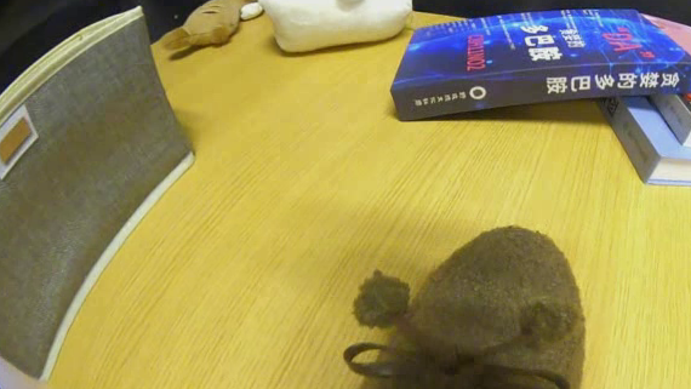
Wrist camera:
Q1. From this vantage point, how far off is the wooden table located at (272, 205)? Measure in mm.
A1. 302

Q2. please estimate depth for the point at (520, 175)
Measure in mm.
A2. 276

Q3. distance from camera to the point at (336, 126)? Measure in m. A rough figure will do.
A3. 0.36

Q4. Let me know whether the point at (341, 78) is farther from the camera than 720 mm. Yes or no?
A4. No.

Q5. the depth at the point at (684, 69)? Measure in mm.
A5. 224

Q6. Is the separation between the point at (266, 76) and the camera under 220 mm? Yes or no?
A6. No.

